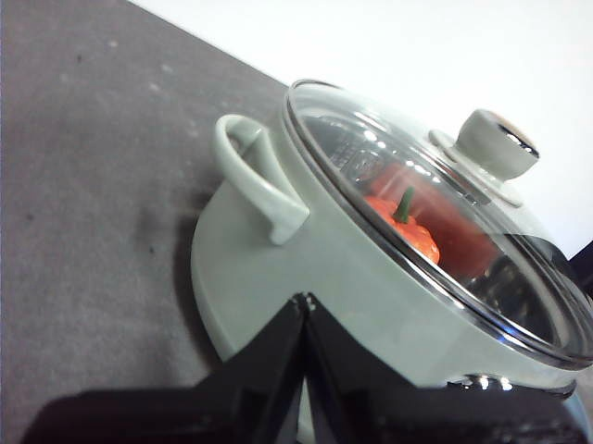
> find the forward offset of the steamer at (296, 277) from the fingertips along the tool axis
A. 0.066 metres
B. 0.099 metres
A
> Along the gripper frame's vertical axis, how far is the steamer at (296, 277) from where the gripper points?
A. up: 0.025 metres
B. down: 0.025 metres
B
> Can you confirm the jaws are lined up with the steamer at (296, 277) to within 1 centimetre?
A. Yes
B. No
B
